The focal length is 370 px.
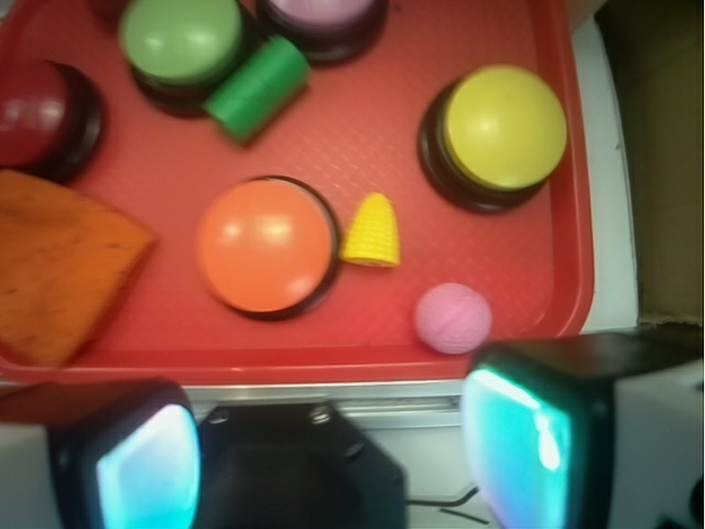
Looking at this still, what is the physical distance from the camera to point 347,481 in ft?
0.652

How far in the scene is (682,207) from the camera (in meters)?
0.201

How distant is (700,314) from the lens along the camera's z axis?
19.5 cm

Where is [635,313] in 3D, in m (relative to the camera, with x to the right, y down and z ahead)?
(0.204, 0.030, 0.232)

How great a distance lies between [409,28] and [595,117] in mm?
141

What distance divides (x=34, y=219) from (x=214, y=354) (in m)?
0.142

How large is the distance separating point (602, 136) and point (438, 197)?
0.413ft

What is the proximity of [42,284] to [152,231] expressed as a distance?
0.247 feet

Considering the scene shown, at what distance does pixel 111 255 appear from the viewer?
22.0cm

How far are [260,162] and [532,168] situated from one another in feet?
0.528

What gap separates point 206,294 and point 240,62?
0.143m

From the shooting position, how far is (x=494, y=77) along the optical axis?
19.5cm

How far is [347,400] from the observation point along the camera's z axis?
22.0cm

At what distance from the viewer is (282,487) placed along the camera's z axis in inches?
7.11

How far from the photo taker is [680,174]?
200mm

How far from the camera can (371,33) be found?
222mm

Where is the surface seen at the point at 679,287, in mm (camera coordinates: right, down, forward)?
(215, 11, 207)

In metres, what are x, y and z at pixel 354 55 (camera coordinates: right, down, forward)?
(0.013, -0.139, 0.231)
